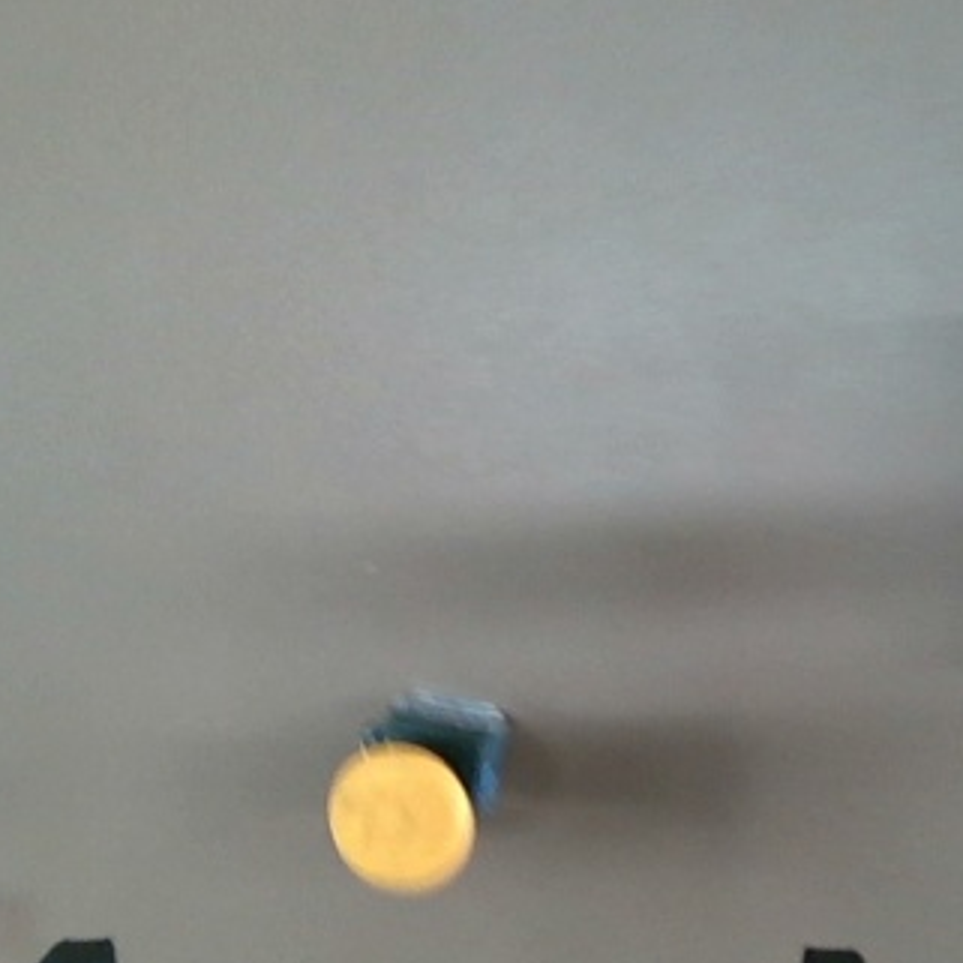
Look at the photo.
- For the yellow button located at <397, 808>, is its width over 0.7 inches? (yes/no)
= yes
